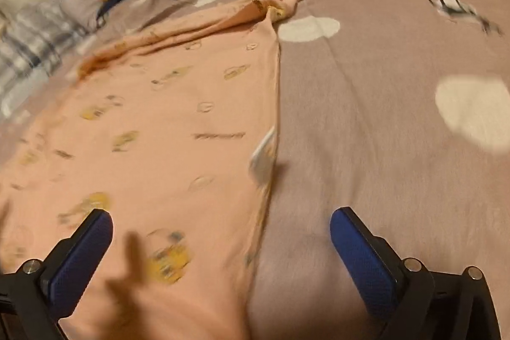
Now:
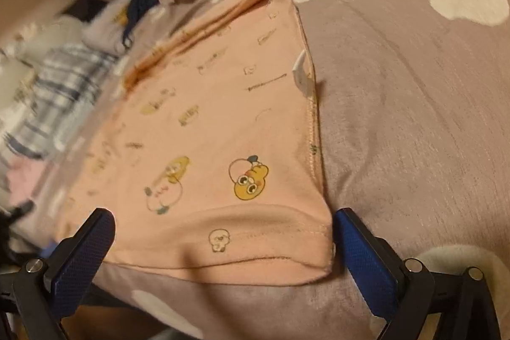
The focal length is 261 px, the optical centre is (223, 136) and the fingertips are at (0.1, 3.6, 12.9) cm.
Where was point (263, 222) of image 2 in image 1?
[171, 320]
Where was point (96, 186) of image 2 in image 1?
[21, 182]
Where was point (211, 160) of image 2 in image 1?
[134, 214]
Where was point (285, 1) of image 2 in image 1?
[269, 36]
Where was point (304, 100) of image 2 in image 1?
[255, 191]
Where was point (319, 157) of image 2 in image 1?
[252, 272]
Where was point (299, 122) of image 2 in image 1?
[240, 220]
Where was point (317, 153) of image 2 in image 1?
[250, 266]
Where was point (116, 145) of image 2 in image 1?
[49, 141]
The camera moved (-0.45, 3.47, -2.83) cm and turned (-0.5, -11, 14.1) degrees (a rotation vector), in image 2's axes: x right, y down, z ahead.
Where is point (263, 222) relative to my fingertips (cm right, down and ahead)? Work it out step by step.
In image 1: (171, 320)
Lens distortion: too large to triangulate
Depth ≈ 11.5 cm
Right of the camera ≈ 1.8 cm
Down from the camera ≈ 4.0 cm
From the fingertips = (right, down, depth) - fingertips = (1.8, 4.0, 11.5) - (0.1, 3.6, 12.9) = (1.7, 0.4, -1.4) cm
Between the fingers? yes
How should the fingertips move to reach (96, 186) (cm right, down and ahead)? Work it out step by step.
In image 1: (21, 182)
Lens distortion: too large to triangulate
Depth ≈ 28.7 cm
Right of the camera ≈ -15.5 cm
Down from the camera ≈ 6.1 cm
From the fingertips = (right, down, depth) - fingertips = (-15.5, 6.1, 28.7) - (0.1, 3.6, 12.9) = (-15.6, 2.5, 15.8) cm
Between the fingers? no
